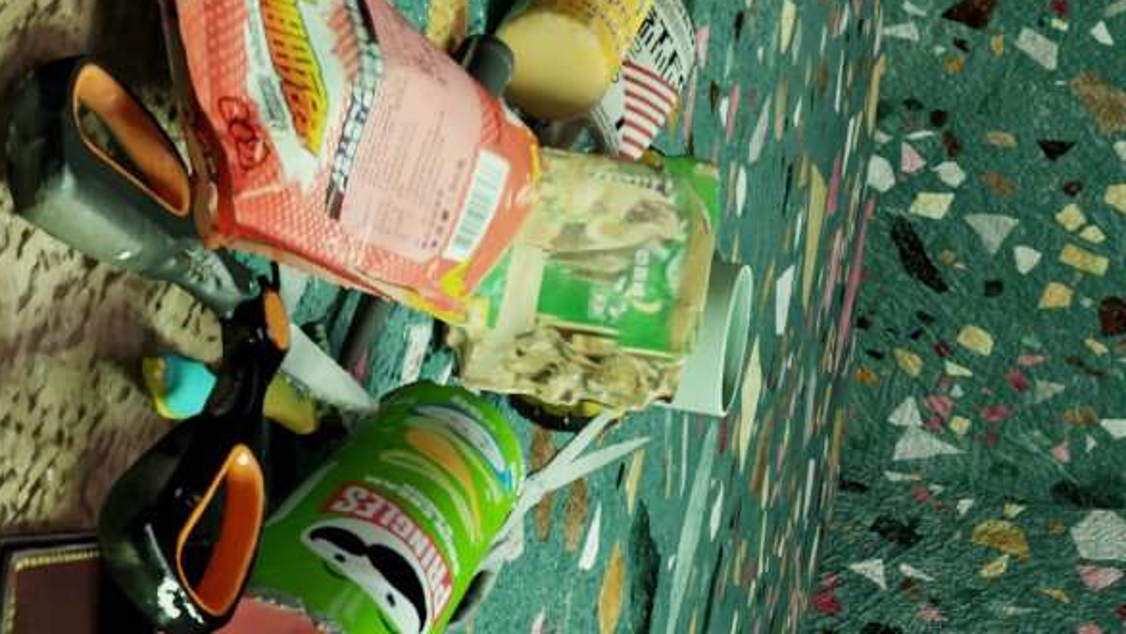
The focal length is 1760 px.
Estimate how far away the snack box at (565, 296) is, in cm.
82.1
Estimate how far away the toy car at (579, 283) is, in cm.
90.2
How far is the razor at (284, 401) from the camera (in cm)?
55.2
